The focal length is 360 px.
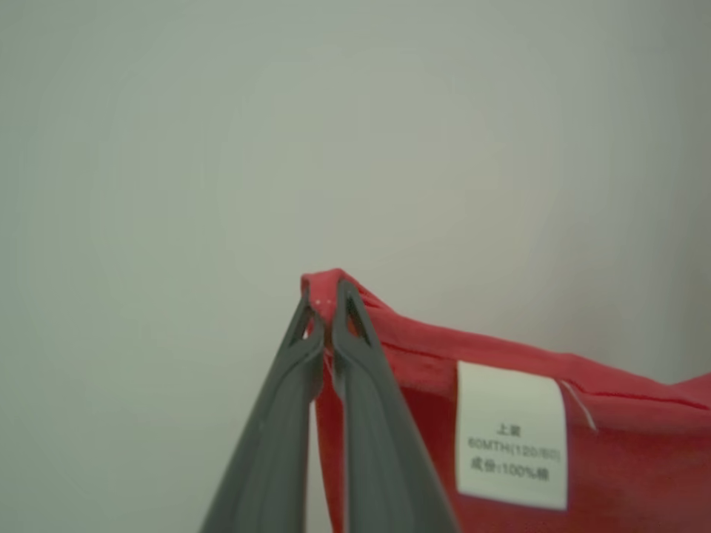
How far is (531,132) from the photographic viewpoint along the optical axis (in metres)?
0.489

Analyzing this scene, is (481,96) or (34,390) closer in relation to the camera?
(34,390)

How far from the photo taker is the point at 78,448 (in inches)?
9.03

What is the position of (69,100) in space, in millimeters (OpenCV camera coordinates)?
(-183, -107, 208)

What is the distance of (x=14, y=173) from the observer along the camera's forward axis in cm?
19.9

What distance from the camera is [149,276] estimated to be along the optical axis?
237mm

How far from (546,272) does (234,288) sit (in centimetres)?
44.3

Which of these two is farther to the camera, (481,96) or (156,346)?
(481,96)

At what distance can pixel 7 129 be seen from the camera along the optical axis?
0.640 feet

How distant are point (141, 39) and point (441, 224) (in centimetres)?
28.5

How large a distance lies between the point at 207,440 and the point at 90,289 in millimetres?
139

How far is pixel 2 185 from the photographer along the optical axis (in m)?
0.197

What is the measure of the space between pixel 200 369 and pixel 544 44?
54.9cm

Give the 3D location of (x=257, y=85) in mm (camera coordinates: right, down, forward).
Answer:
(-72, -133, 255)

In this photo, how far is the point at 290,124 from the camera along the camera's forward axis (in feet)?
0.876

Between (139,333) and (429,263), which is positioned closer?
(139,333)

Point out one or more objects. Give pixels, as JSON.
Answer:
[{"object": "red garment", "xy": [626, 459]}]

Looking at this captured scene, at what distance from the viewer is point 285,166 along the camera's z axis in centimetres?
26.9
